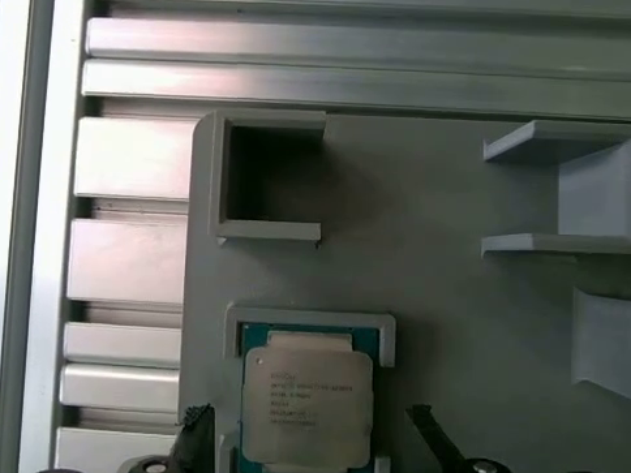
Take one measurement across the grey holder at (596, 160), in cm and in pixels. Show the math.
Physical size ≈ 3.8 cm
Edge pixels: (563, 123), (563, 252)
Size in the image = 252 − 123 = 129 px
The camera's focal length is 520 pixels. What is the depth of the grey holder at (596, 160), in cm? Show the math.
Distance = focal length × physical size / size in the image = 520 × 3.8 / 129 = 15.3 cm
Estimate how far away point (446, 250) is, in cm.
18.8
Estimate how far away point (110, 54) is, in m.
0.20
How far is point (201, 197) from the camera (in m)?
0.19
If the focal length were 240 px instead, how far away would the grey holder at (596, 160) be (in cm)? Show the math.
Distance = focal length × physical size / size in the image = 240 × 3.8 / 129 = 7.1 cm
